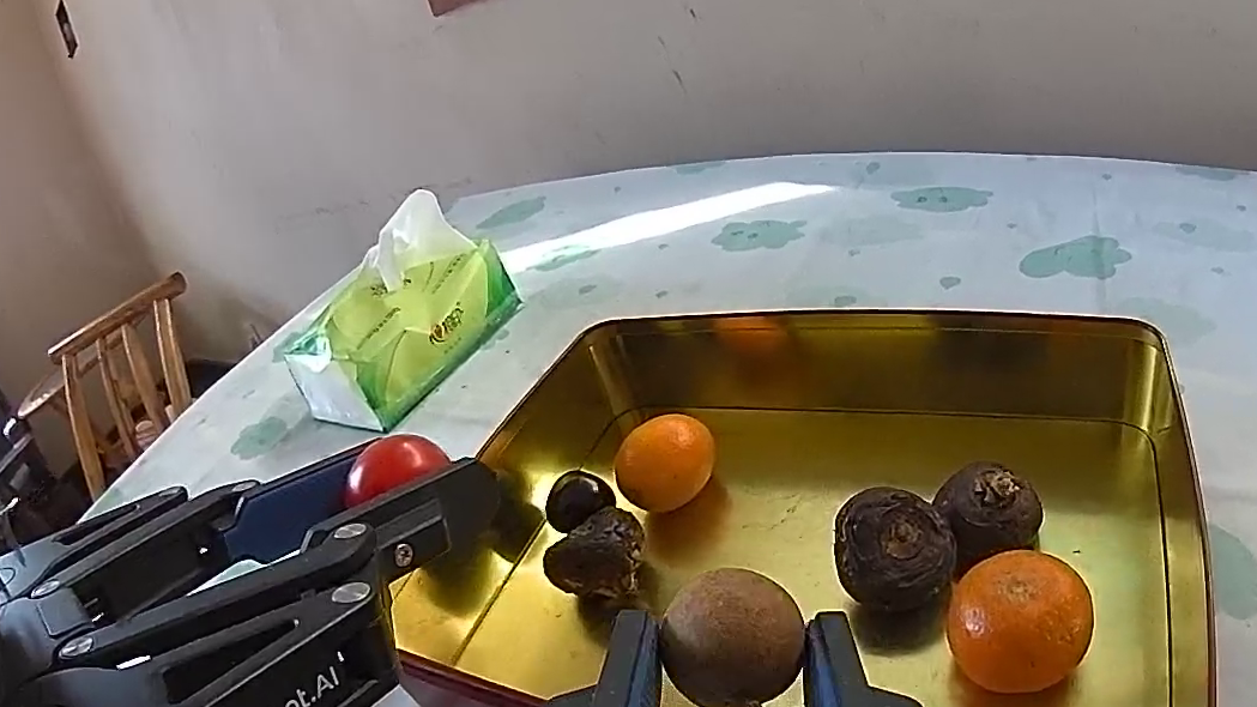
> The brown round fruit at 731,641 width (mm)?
Approximately 24 mm.
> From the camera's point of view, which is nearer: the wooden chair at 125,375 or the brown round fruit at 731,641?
The brown round fruit.
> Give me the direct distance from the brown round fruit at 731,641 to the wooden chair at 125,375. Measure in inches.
Approximately 56.6 in.
